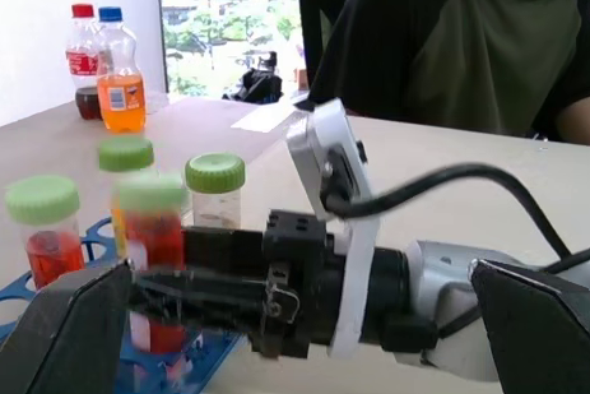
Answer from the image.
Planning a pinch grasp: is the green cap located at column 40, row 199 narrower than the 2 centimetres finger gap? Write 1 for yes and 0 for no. 0
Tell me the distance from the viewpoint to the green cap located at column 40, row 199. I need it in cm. 24.7 centimetres
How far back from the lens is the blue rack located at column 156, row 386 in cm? 25.6 centimetres
